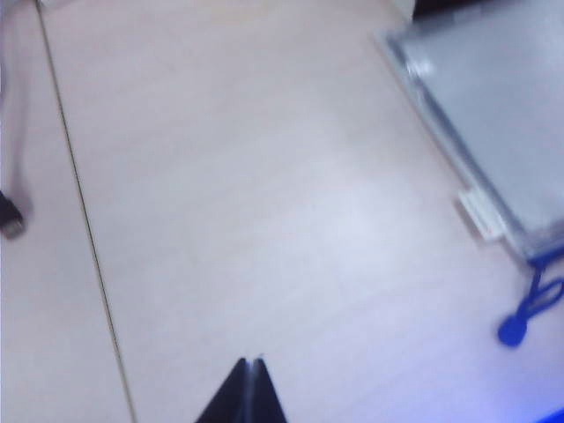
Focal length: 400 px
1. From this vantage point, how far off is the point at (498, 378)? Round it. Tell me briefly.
Close to 25 cm.
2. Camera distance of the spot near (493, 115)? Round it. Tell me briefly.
33 cm, roughly.
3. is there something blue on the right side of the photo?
yes, there's a blue looped thing with a round end on the right.
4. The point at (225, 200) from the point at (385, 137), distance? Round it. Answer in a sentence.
They're about 14 cm apart.
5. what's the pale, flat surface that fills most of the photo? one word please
table
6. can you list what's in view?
there's a pale tabletop with a seam, a flat grey panel-like object with a white tag, a blue looped cord-like thing, a small dark object at the left edge, and a dark pointed shape at the bottom.
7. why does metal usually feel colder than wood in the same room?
metal conducts heat away from your hand faster than wood does, so it feels colder even at the same temperature.
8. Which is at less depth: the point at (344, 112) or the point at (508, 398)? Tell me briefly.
The point at (508, 398), I think.
